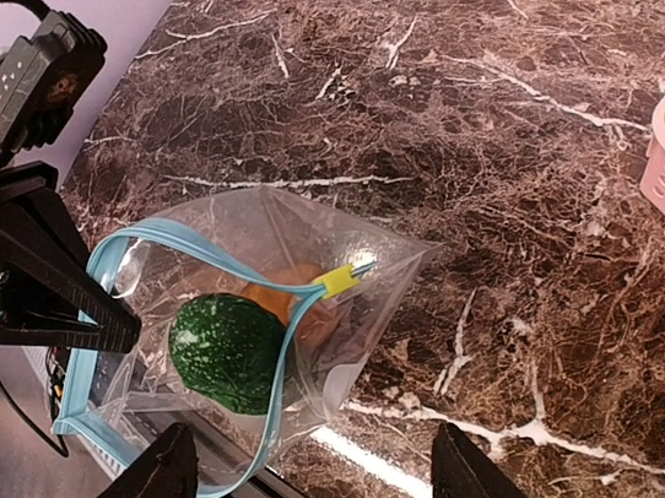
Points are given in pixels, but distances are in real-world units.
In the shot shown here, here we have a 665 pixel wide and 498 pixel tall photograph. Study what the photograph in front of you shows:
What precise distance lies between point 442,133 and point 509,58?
0.300ft

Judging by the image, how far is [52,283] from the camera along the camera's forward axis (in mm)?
140

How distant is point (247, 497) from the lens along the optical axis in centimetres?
28.0

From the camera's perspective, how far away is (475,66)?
31.2 centimetres

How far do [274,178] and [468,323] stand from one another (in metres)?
0.21

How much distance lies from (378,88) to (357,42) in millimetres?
70

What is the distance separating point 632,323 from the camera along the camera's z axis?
0.21m

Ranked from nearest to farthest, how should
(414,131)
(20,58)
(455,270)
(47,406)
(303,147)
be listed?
(20,58), (455,270), (414,131), (303,147), (47,406)

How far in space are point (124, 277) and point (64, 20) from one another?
0.346 ft

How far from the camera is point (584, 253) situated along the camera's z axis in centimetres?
23.7

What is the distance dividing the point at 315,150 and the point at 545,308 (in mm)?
224

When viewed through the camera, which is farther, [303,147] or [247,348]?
[303,147]

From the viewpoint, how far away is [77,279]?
14.5cm

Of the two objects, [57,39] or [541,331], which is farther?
[541,331]

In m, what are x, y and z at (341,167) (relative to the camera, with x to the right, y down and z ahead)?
(0.008, -0.066, 0.338)

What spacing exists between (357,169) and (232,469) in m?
0.26

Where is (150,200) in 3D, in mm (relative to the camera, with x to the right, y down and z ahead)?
(-204, -53, 438)

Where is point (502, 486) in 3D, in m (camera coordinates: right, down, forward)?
(0.033, 0.045, 0.067)

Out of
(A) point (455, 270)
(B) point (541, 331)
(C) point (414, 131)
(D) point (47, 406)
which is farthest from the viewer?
(D) point (47, 406)

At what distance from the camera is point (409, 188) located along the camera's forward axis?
1.002ft

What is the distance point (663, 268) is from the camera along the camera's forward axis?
210 millimetres

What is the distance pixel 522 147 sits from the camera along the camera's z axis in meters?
0.28

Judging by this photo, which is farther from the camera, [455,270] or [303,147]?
[303,147]
